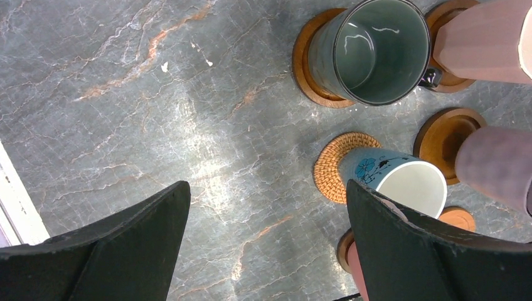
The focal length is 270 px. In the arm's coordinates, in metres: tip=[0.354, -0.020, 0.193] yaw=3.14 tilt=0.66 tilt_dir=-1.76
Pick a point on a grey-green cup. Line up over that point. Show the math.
Grey-green cup: at (370, 46)
Where the gripper would land: (246, 130)
Error right in the image ≈ 0.141 m
Error up in the image ≈ 0.095 m
Image right, in the arm's axes = (cos(yaw), sin(yaw)) = (cos(3.14), sin(3.14)) = (-1.000, 0.002)
Image up, in the arm's axes = (-sin(yaw), cos(yaw)) = (-0.002, -1.000)
Move = error right × image right + error up × image up = 0.141 × (-1.000, 0.002) + 0.095 × (-0.002, -1.000) = (-0.141, -0.095) m
New position = tip + move = (0.354, -0.020) + (-0.141, -0.095) = (0.213, -0.115) m
Length of the move = √((-0.141)² + (-0.095)²) = 0.170 m
Lined up already (within 0.02 m)? 0.170 ≥ 0.02, so no
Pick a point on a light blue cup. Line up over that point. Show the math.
Light blue cup: at (418, 181)
Where the gripper would land: (246, 130)
Error right in the image ≈ 0.167 m
Error up in the image ≈ -0.042 m
Image right, in the arm's axes = (cos(yaw), sin(yaw)) = (cos(3.14), sin(3.14)) = (-1.000, 0.002)
Image up, in the arm's axes = (-sin(yaw), cos(yaw)) = (-0.002, -1.000)
Move = error right × image right + error up × image up = 0.167 × (-1.000, 0.002) + (-0.042) × (-0.002, -1.000) = (-0.167, 0.042) m
New position = tip + move = (0.354, -0.020) + (-0.167, 0.042) = (0.187, 0.022) m
Length of the move = √((-0.167)² + 0.042²) = 0.172 m
Lined up already (within 0.02 m)? 0.172 ≥ 0.02, so no
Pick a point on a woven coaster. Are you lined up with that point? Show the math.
Woven coaster: at (349, 140)
Where the gripper would land: (246, 130)
Error right in the image ≈ 0.131 m
Error up in the image ≈ -0.017 m
Image right, in the arm's axes = (cos(yaw), sin(yaw)) = (cos(3.14), sin(3.14)) = (-1.000, 0.002)
Image up, in the arm's axes = (-sin(yaw), cos(yaw)) = (-0.002, -1.000)
Move = error right × image right + error up × image up = 0.131 × (-1.000, 0.002) + (-0.017) × (-0.002, -1.000) = (-0.131, 0.017) m
New position = tip + move = (0.354, -0.020) + (-0.131, 0.017) = (0.223, -0.003) m
Length of the move = √((-0.131)² + 0.017²) = 0.132 m
Lined up (within 0.02 m)? 0.132 ≥ 0.02, so no
